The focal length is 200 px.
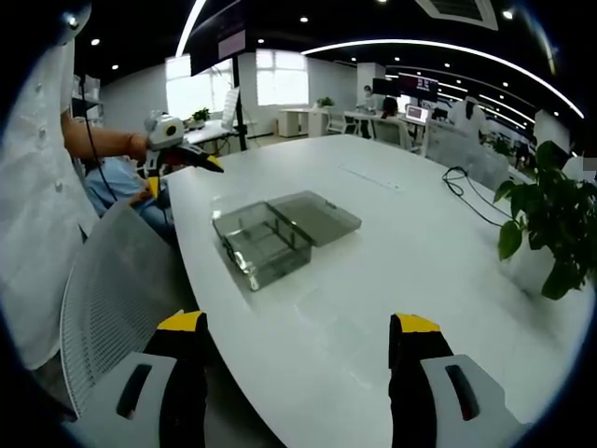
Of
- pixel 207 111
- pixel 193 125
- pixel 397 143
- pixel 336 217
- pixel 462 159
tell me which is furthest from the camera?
pixel 207 111

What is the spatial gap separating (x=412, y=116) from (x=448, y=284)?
9.325 ft

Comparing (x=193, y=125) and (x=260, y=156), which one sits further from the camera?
(x=193, y=125)

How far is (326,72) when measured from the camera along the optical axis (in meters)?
4.756

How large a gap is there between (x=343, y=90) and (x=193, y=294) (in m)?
7.143

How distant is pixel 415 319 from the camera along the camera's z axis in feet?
0.306

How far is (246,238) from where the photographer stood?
36.7 centimetres

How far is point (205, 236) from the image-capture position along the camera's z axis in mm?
374

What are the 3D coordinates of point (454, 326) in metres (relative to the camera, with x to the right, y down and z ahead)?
(0.226, 0.142, 0.194)

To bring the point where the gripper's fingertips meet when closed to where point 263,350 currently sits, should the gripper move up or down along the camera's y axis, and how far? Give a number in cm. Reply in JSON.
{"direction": "down", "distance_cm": 8.2}

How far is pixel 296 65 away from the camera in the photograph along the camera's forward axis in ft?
13.936

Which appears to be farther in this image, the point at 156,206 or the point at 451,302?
the point at 156,206

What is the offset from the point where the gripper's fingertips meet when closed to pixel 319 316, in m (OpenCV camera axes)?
(0.022, 0.053, 0.112)

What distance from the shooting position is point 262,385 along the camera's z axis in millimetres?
164

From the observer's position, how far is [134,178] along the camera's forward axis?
0.976 meters

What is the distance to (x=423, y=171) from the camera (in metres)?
0.702

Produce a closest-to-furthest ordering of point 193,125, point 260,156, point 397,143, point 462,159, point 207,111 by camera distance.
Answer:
point 260,156 → point 462,159 → point 397,143 → point 193,125 → point 207,111

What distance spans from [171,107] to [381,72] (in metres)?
5.832

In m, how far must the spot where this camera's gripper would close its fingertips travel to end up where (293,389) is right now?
0.117

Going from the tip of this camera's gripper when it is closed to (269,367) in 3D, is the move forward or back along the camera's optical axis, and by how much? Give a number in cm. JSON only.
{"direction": "forward", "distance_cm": 5.7}

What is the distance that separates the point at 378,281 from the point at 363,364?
0.437ft

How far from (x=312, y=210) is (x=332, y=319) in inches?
8.97

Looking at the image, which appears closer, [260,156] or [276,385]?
[276,385]

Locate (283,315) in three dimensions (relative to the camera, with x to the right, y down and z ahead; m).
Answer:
(-0.021, 0.113, 0.241)

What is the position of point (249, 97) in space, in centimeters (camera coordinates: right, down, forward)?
(-128.6, -337.3, 417.7)

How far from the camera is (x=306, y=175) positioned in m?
0.611

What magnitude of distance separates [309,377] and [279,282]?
14.7 centimetres
